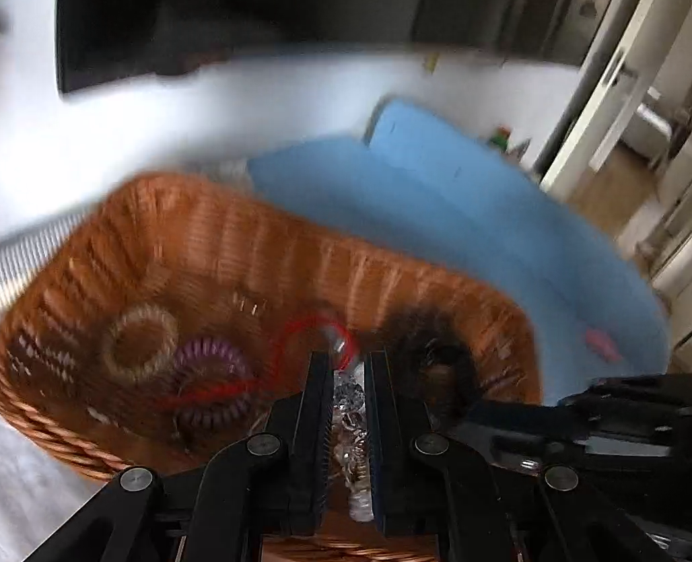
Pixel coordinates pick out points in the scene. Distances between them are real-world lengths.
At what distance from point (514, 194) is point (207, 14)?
13.42 inches

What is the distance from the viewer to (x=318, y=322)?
10.37 inches

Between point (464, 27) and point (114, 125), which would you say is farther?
point (464, 27)

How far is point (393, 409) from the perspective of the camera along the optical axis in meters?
0.093

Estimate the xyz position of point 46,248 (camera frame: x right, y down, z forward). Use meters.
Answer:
(-0.223, -0.021, 0.250)

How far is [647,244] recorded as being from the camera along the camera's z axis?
8.240ft

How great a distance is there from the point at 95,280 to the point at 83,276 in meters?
0.011

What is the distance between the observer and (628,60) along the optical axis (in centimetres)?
111.8

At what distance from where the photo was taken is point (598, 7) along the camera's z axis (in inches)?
22.03

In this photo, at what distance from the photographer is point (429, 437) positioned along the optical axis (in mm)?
83

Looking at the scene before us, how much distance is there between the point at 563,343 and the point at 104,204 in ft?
1.309

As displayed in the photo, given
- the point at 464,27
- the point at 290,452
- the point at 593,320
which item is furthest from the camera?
the point at 593,320

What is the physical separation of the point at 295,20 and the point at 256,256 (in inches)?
6.02

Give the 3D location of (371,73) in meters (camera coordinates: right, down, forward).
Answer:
(0.029, -0.244, 0.445)

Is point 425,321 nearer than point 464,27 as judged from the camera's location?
Yes

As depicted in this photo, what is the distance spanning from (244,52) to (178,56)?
0.130 feet

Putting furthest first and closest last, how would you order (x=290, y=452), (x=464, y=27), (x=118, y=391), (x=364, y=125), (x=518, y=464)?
(x=364, y=125), (x=464, y=27), (x=118, y=391), (x=518, y=464), (x=290, y=452)

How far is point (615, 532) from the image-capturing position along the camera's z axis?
2.03 inches

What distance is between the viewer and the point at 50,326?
0.596 ft

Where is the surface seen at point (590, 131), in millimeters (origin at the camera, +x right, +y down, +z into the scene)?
(1026, -610, 1438)

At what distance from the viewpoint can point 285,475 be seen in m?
0.076

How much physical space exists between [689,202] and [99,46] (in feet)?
11.735

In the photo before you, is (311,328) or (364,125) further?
(364,125)
